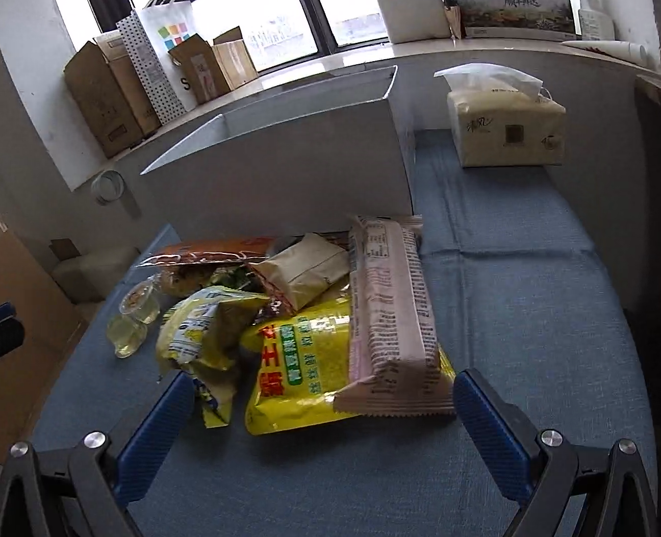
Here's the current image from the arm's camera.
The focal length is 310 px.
Q1. Quick one: depth of the tissue pack at (505, 129)?
(A) 8.2 centimeters
(B) 18.6 centimeters
(C) 12.4 centimeters
(D) 28.0 centimeters
A1. D

Q2. Say whether the pink wrapped bar at (387, 307) sits closer to the lens than the white box at (285, 170) does.
(A) Yes
(B) No
A2. A

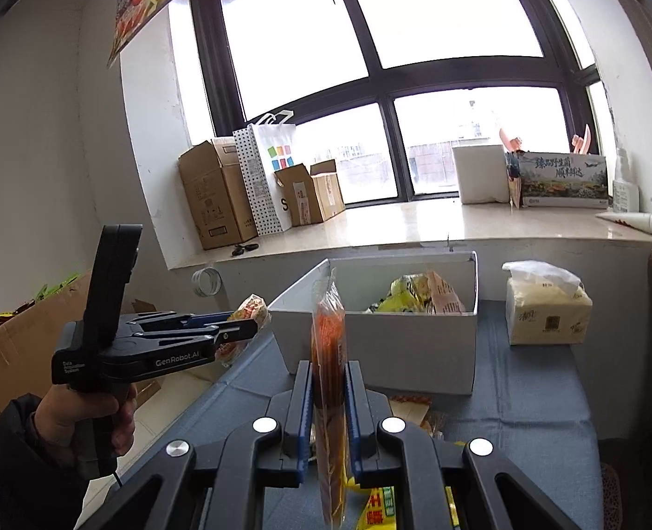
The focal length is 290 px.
Q3. Quick one: depth of the white box at (401, 342)?
(A) 68.0 centimeters
(B) 14.7 centimeters
(C) 31.7 centimeters
(D) 146.2 centimeters
A3. C

Q4. Say whether the surface at (515, 409) sits closer to the lens than the dotted paper bag at (268, 180) does.
(A) Yes
(B) No
A4. A

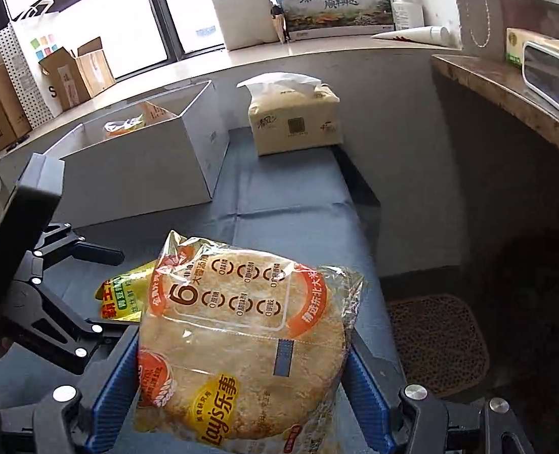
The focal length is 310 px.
Q5. Quick one: depth of the rice-cracker bag at (244, 345)?
(A) 20.4 centimeters
(B) 4.3 centimeters
(C) 9.3 centimeters
(D) 2.0 centimeters
A5. C

Q6. Say whether the surface at (37, 36) sits closer to the lens than the tissue pack at (294, 117) does.
(A) No
(B) Yes
A6. A

